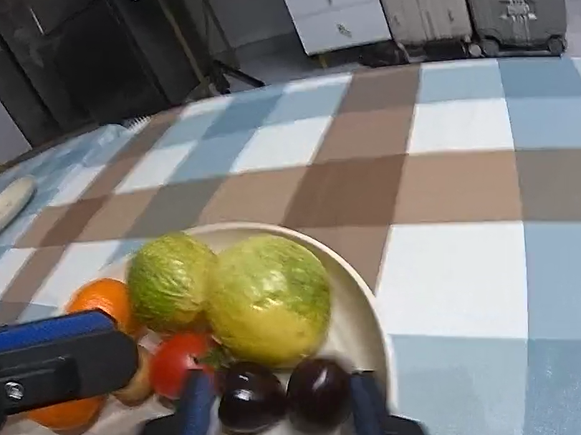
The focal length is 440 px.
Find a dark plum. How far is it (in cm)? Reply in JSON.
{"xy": [317, 395], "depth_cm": 13.4}
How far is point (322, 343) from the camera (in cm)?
15.8
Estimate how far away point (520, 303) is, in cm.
15.2
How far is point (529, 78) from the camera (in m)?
0.258
